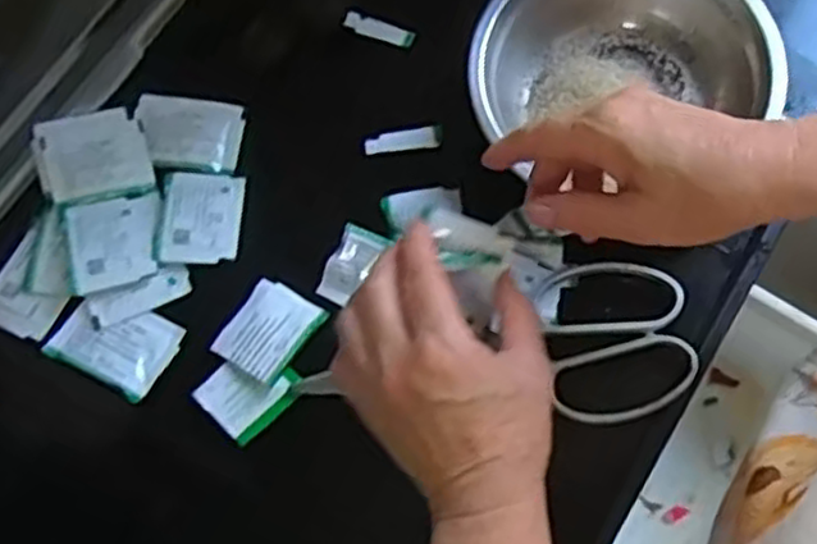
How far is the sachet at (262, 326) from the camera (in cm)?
51.9
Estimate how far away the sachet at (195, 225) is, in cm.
54.7
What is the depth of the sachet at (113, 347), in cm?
52.1
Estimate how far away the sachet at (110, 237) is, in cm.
53.5
